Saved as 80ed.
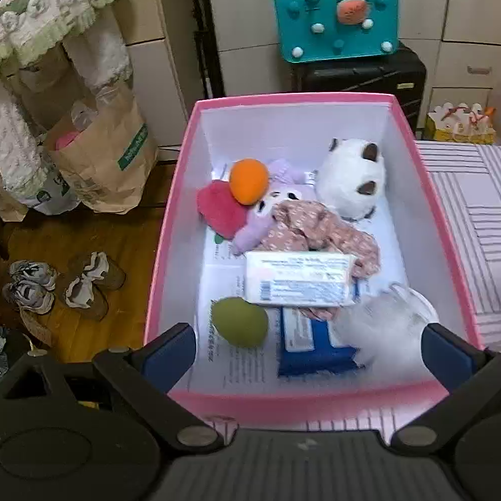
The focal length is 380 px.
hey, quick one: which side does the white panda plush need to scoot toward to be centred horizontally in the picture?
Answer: left
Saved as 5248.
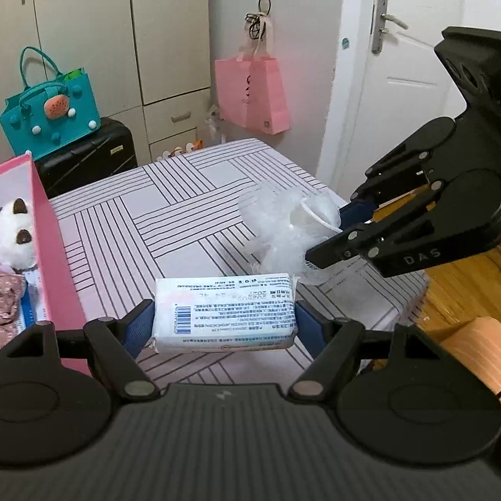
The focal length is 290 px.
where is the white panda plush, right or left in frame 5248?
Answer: left
